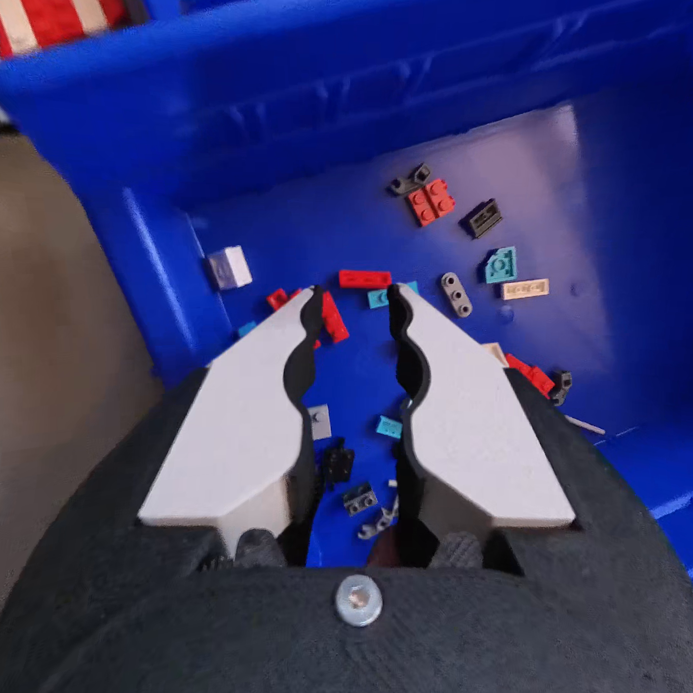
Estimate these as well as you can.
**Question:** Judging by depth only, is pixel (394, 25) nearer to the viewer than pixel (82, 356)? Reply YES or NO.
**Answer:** YES

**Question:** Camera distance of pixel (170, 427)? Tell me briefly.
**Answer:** The camera is separated from pixel (170, 427) by 8.1 cm.

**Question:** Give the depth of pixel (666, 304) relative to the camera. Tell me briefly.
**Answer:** The camera is separated from pixel (666, 304) by 21.1 cm.

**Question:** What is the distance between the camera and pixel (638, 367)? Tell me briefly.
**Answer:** Pixel (638, 367) sits 21.7 cm from the camera.

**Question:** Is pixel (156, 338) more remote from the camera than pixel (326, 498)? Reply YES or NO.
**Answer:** NO

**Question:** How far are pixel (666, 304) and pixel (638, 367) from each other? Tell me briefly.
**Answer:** A string stretched from pixel (666, 304) to pixel (638, 367) would measure 3.8 cm.

